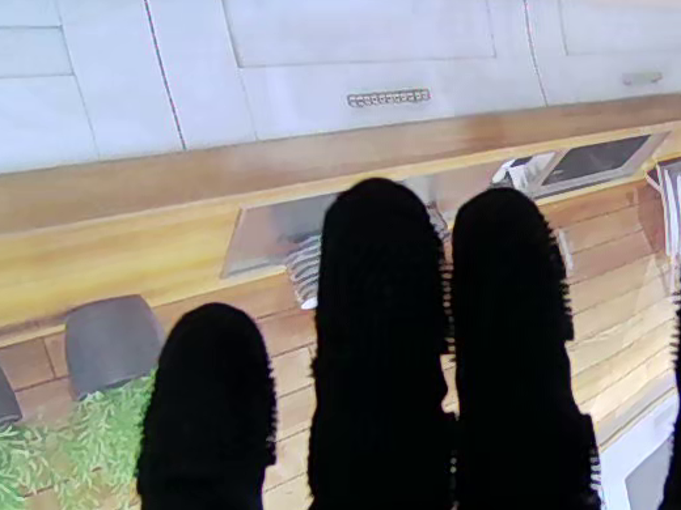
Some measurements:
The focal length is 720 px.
Does pixel 24,484 or pixel 485,288 sit farther from the camera?
Pixel 24,484, I'd say.
Please tell me the depth of pixel 257,173 as seen from the camera.
It's 517 millimeters away.
Next: depth of pixel 633,89 minus depth of pixel 258,122.
The gap is 248 millimeters.
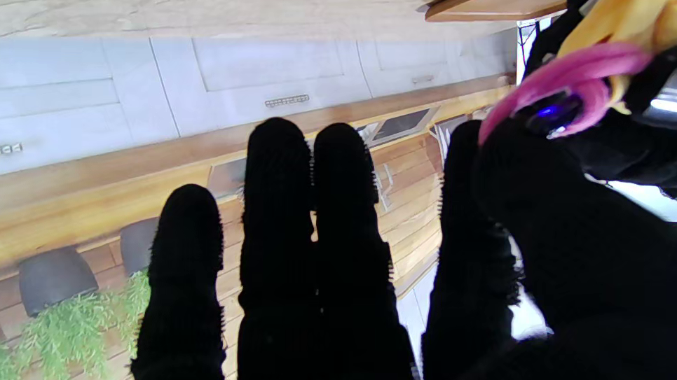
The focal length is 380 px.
Does pixel 315,35 or pixel 124,357 sit farther from the camera?
Pixel 315,35, I'd say.
Please tell me the depth of pixel 558,261 as seen from the camera.
It's 62 millimeters away.
Next: depth of pixel 87,26 minus depth of pixel 249,260.
The gap is 237 millimeters.
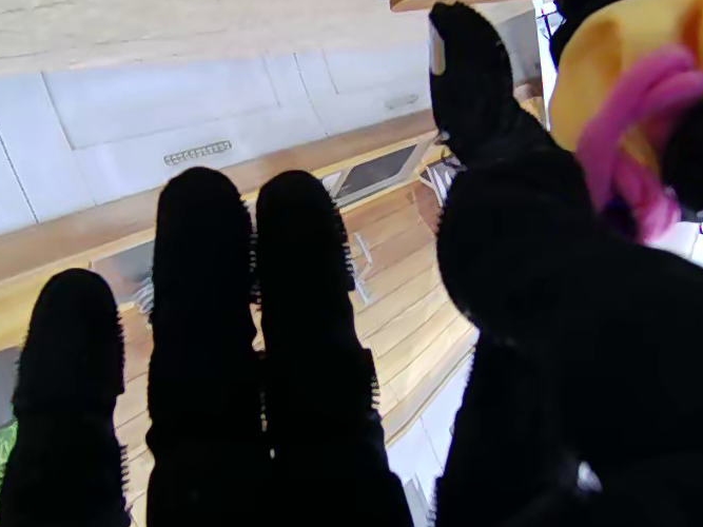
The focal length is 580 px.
Does pixel 228,95 or pixel 108,356 sit farther from the camera?
Pixel 228,95, I'd say.
Please tell me the depth of pixel 306,73 as seen from the camera.
It's 685 millimeters away.
